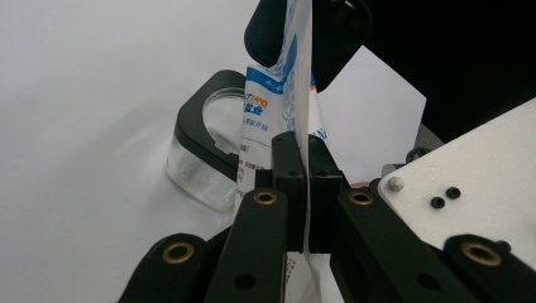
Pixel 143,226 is 0 centimeters above the table.
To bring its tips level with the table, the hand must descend 14 centimeters.
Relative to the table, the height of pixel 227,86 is 8 centimeters.
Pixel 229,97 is 8 centimeters above the table.
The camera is 23 centimeters above the table.
